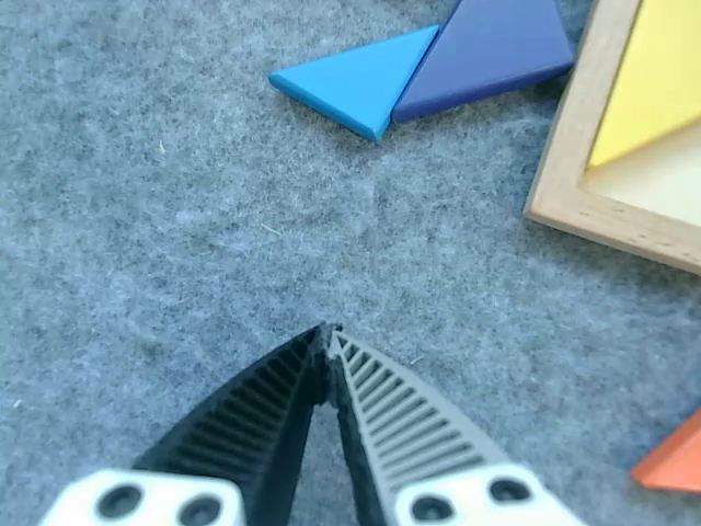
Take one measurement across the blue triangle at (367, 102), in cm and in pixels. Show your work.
Physical span: about 2.4 cm
Endpoints: (352, 49), (379, 139)
Apparent span = sqrt((379 - 352)^2 + (139 - 49)^2) = 94 px
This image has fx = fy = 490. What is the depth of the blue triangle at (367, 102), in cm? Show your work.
Distance from the camera = focal length * physical span / apparent span = 490 * 2.4 / 94 = 12.5 cm
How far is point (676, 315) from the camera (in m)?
0.123
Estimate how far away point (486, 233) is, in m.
0.129
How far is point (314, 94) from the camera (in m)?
0.128
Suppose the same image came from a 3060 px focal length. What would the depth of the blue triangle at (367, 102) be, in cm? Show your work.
Distance from the camera = focal length * physical span / apparent span = 3060 * 2.4 / 94 = 78.1 cm
